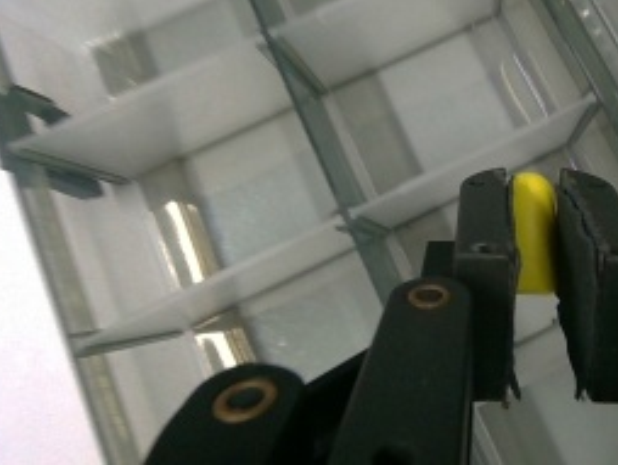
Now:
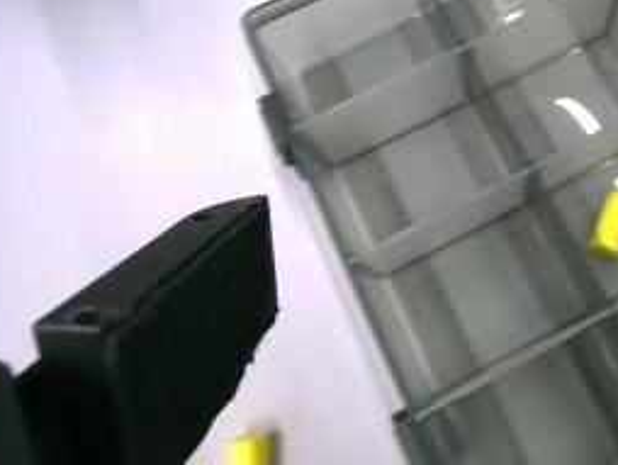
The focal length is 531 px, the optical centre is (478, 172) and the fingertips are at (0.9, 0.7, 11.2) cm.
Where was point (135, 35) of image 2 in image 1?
out of view
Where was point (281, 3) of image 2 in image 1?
out of view
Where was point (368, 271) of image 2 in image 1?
[126, 342]
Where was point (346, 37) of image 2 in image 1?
[160, 2]
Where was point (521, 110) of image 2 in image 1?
[379, 113]
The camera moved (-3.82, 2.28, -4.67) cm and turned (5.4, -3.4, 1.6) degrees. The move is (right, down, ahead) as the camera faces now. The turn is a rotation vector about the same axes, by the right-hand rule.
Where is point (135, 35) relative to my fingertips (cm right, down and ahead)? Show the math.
Match in image 1: out of view, so can't triangulate
Depth: about 23.9 cm
Right of the camera: about -15.6 cm
Down from the camera: about -6.2 cm
From the fingertips = (right, down, depth) - fingertips = (-15.6, -6.2, 23.9) - (0.9, 0.7, 11.2) = (-16.5, -6.9, 12.7) cm
Between the fingers? no
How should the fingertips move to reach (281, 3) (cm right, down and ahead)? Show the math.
Match in image 1: out of view, so can't triangulate
Depth: about 18.7 cm
Right of the camera = (x - centre x) * depth / focal length = (281 - 478) * 18.7 / 531 = -6.9 cm
Down from the camera = (y - centre y) * depth / focal length = (3 - 172) * 18.7 / 531 = -6.0 cm
From the fingertips = (right, down, depth) - fingertips = (-6.9, -6.0, 18.7) - (0.9, 0.7, 11.2) = (-7.8, -6.7, 7.5) cm
Between the fingers? no
